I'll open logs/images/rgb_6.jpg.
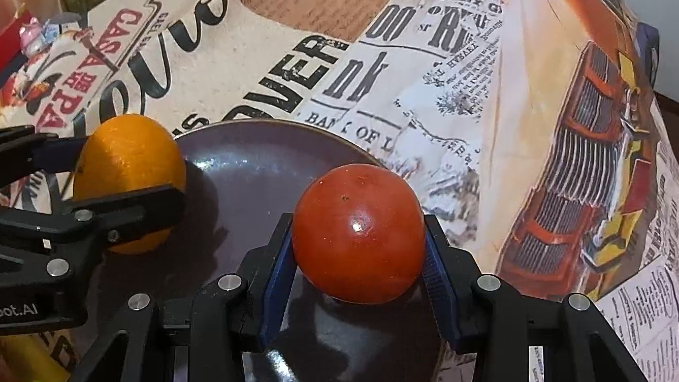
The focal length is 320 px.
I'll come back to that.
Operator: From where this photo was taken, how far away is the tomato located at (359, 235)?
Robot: 9.0 cm
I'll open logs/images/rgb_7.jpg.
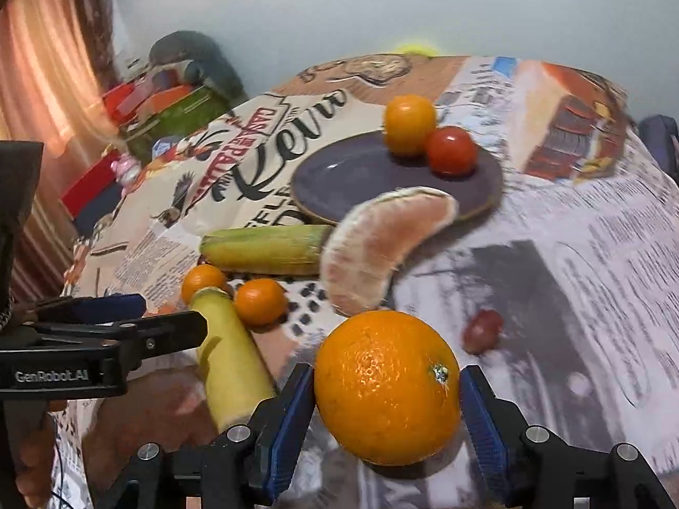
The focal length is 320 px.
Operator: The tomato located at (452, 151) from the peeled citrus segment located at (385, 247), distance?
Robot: 13.5 cm
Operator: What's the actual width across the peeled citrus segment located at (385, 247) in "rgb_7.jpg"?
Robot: 4.6 cm
